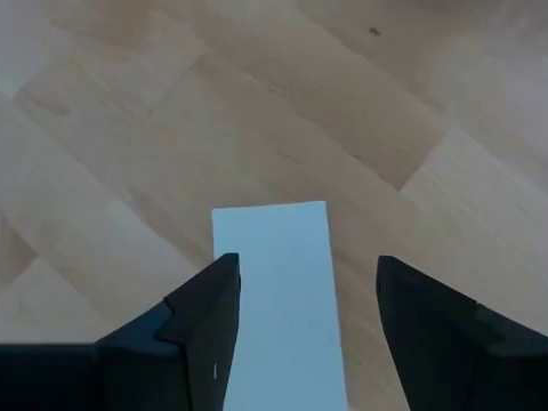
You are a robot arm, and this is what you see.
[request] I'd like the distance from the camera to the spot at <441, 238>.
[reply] 17.0 centimeters
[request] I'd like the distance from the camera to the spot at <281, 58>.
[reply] 19.0 centimeters
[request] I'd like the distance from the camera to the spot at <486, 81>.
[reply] 18.3 centimeters
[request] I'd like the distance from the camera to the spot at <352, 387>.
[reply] 16.0 centimeters
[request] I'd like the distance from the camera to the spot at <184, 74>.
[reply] 19.0 centimeters
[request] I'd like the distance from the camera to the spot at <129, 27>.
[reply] 19.5 centimeters
